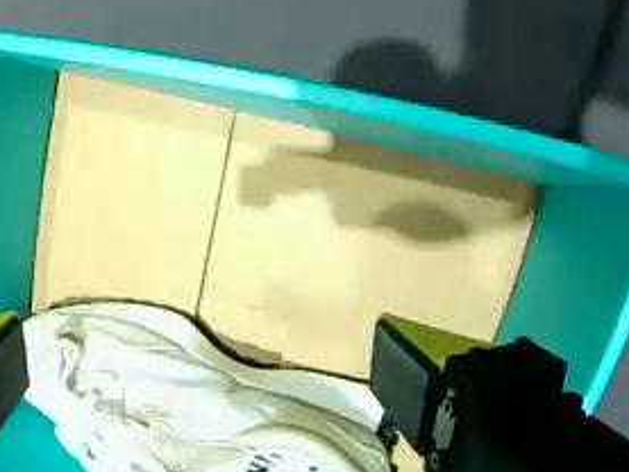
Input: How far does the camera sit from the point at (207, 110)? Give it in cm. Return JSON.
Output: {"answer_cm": 30.5}
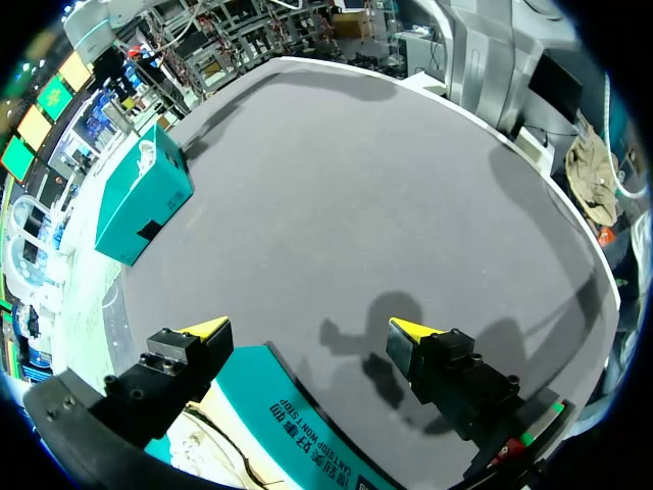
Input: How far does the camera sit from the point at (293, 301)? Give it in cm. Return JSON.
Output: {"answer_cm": 30.3}
